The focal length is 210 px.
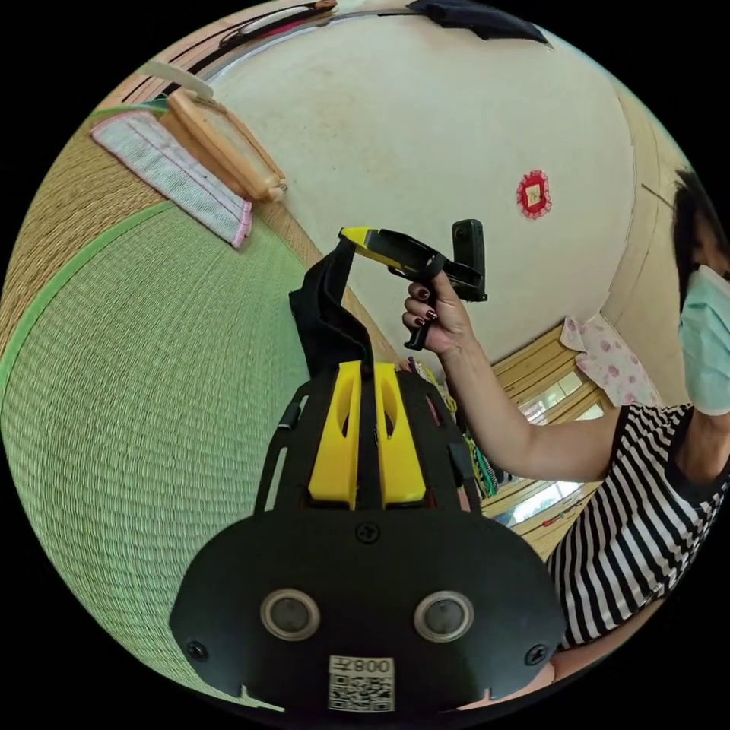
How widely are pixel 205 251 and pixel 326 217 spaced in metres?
0.86

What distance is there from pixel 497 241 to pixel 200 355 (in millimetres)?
1729

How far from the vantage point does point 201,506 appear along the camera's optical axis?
0.12m

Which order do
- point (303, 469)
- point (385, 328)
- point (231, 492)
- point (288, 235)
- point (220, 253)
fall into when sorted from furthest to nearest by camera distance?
point (385, 328), point (288, 235), point (220, 253), point (231, 492), point (303, 469)

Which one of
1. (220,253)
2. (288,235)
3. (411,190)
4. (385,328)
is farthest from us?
(385,328)

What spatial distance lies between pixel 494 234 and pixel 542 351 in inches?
77.11

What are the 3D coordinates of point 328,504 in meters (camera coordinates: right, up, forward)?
(-0.012, -0.044, 0.062)

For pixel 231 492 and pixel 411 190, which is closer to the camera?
pixel 231 492

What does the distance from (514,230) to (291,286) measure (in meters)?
1.58

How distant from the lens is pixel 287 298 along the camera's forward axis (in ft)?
1.52

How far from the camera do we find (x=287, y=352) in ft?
1.23

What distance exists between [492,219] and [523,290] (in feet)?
3.00

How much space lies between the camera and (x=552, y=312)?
1982 millimetres

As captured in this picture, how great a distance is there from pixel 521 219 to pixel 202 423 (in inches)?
74.03

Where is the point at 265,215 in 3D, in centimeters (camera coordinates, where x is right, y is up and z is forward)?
(-33.4, 51.7, 54.9)

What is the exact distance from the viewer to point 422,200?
35.22 inches

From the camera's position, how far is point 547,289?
5.411ft

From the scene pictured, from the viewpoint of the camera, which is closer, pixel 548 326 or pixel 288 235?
pixel 288 235

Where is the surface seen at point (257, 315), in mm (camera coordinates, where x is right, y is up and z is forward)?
(-189, 98, 334)

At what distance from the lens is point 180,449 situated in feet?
0.44

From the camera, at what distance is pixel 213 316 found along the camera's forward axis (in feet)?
0.78

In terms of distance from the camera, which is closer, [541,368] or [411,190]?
[411,190]

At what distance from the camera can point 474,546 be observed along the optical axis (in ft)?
0.14
